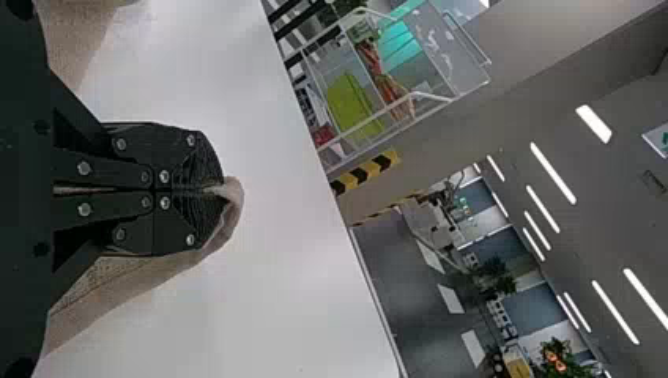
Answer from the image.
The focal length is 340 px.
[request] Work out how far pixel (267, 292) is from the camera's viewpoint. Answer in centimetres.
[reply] 30.6 cm
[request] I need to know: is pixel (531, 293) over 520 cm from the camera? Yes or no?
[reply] Yes
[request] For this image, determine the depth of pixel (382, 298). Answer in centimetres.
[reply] 322.3 cm
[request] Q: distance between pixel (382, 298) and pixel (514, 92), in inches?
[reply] 82.2 in
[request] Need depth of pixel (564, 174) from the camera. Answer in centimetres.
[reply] 535.1 cm
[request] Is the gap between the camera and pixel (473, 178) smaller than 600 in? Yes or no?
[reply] Yes
